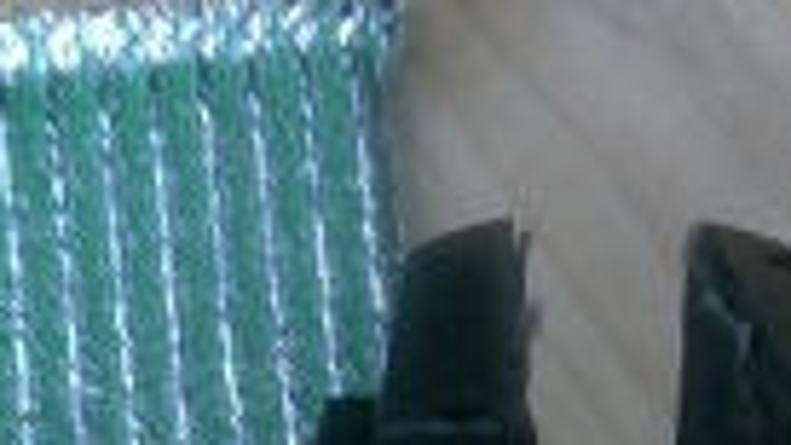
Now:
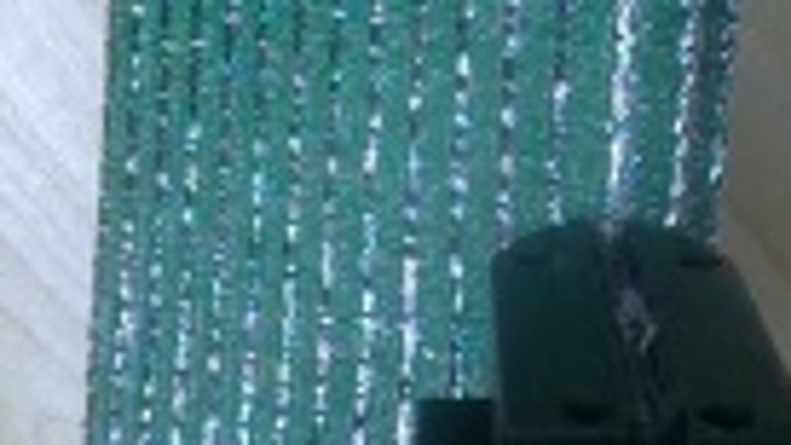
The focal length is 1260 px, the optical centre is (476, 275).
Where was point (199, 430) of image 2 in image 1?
out of view
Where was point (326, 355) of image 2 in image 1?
out of view
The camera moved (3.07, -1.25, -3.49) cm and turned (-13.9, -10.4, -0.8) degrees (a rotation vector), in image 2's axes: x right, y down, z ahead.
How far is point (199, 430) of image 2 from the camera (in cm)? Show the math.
In image 1: out of view, so can't triangulate
Depth by eye ≈ 15.1 cm
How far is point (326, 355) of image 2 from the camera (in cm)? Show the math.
In image 1: out of view, so can't triangulate
Depth by eye ≈ 13.7 cm
